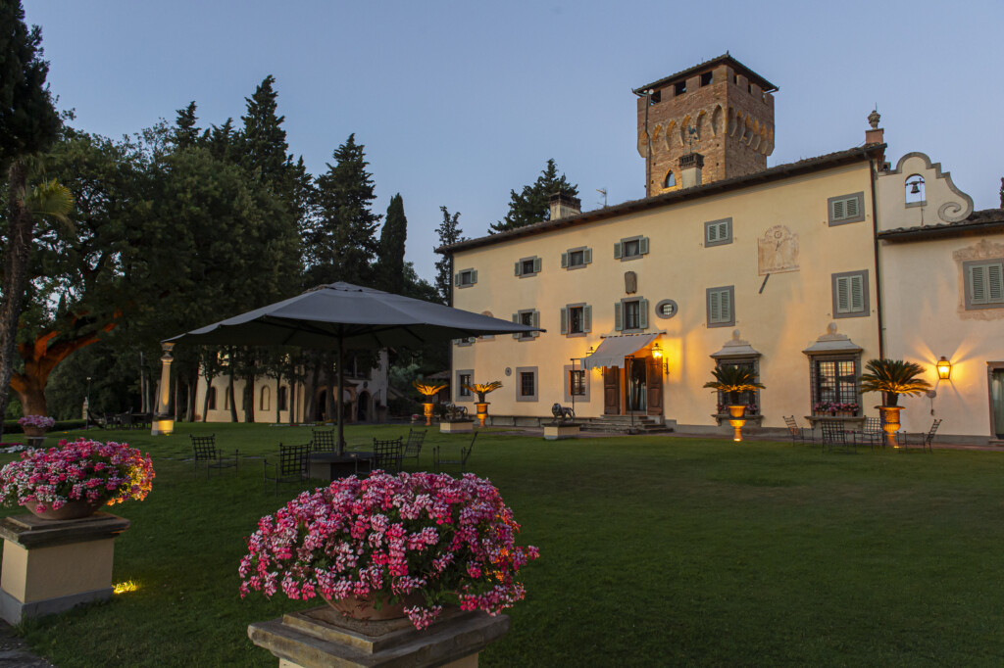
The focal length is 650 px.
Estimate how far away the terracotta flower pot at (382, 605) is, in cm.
241.2
